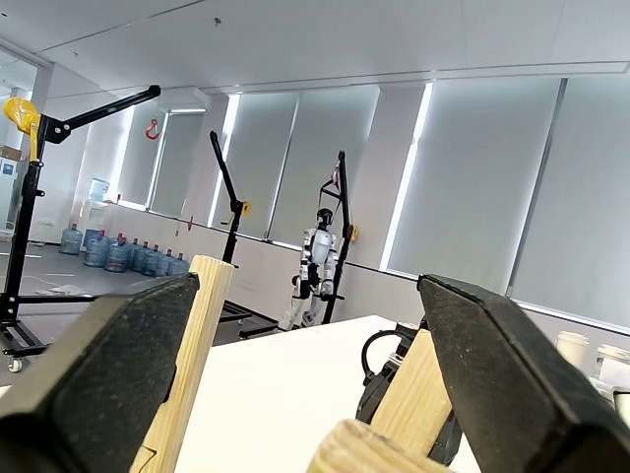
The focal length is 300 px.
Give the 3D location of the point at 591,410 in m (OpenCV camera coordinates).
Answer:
(0.061, 0.033, 0.065)

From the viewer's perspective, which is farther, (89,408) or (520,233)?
(520,233)

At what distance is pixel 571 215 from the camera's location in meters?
2.13

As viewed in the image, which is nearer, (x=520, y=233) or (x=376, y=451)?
(x=376, y=451)

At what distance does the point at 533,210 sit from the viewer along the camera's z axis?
2235 mm

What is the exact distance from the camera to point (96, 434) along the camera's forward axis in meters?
0.07

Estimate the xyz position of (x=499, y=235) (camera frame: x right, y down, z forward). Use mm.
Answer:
(1430, -178, 2320)

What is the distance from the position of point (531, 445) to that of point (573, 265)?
2.70m

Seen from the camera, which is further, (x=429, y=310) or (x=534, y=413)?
(x=429, y=310)

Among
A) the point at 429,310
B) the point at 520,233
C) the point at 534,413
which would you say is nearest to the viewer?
the point at 534,413

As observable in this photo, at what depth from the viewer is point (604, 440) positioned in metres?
0.06

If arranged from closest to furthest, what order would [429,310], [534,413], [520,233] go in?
[534,413], [429,310], [520,233]

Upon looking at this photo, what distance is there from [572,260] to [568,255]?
4.1 centimetres

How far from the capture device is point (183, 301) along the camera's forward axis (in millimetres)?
96

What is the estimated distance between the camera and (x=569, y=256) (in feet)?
6.96

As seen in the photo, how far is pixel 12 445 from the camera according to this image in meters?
0.06

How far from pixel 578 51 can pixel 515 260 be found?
1451 millimetres

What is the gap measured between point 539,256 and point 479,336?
8.743ft

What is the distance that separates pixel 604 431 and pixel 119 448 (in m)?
0.11

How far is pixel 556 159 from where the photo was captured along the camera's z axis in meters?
2.19

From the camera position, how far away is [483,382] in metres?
0.07

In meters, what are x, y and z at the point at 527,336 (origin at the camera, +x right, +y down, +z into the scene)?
(0.049, 0.018, 0.068)

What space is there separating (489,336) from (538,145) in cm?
286.1
